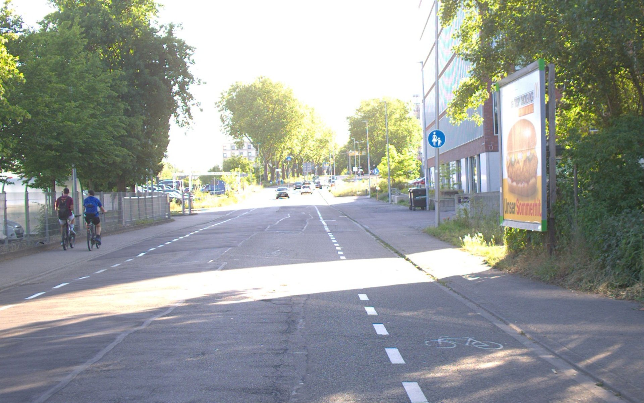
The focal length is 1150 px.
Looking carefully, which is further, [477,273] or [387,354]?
[477,273]

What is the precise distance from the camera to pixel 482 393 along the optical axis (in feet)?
28.9

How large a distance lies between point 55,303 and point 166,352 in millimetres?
6909

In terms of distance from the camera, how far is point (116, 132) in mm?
41620

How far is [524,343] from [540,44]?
30.9ft

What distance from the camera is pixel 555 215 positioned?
62.0ft

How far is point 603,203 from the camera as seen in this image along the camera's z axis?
17591 millimetres

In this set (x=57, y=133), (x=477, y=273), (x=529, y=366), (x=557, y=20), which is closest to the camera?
(x=529, y=366)

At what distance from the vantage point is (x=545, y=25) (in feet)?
65.8

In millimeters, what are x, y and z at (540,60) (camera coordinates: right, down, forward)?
(3915, -2409, 20368)

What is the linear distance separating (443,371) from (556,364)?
1.32 meters

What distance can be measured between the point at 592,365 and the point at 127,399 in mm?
4216

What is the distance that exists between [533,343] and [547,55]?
8978 mm

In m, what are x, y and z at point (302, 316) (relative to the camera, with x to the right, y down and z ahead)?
(-0.22, 1.47, 14.29)

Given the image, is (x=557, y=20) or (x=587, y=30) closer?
(x=587, y=30)

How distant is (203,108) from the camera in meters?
57.6

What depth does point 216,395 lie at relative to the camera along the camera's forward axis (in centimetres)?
857

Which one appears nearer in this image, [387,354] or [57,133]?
[387,354]

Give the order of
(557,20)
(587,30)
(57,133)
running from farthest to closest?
(57,133) → (557,20) → (587,30)

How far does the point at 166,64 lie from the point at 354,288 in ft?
118

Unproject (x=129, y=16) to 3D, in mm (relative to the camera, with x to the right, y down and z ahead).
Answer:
(-8998, -8483, 54392)

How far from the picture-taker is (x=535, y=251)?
21.0 m

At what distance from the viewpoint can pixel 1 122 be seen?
85.3 ft
